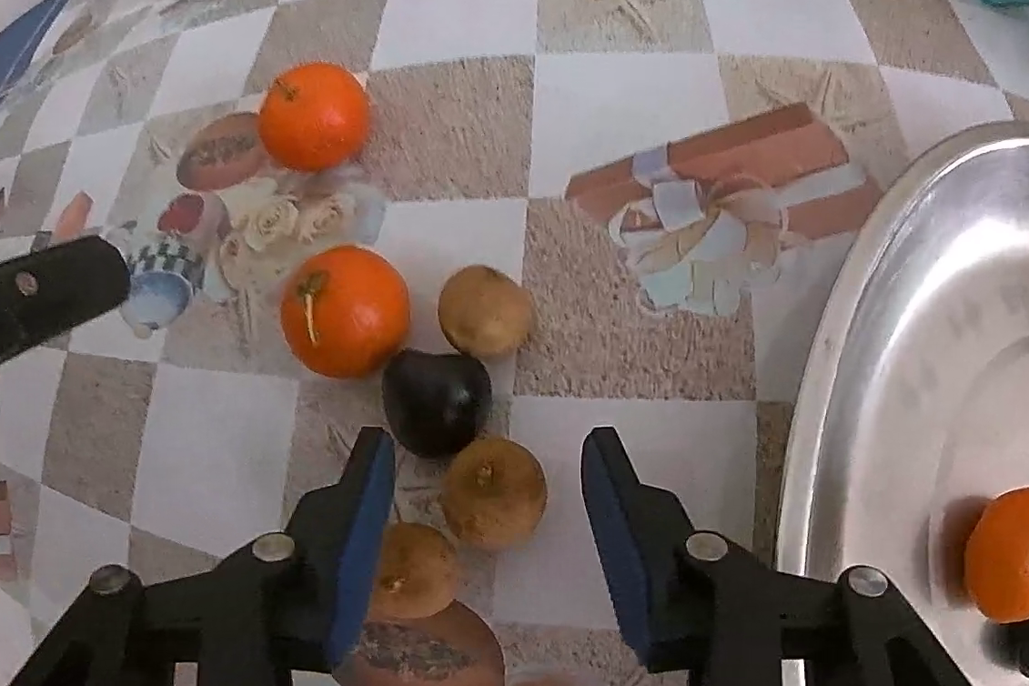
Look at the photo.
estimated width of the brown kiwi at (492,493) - 2.4 centimeters
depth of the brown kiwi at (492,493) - 11.8 centimeters
